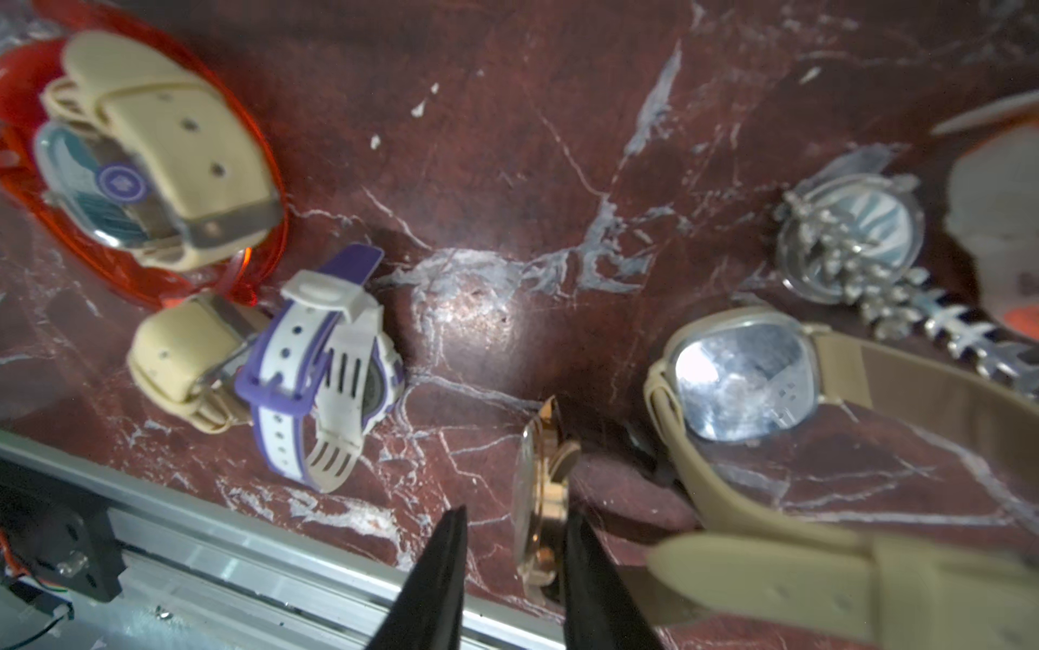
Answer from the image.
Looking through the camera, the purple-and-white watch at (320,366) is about 0.09 m away.
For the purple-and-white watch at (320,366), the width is 0.04 m.
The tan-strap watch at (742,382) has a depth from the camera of 0.10 m.
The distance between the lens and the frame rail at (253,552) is 0.18 m.
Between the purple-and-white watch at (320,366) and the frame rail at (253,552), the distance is 0.16 m.
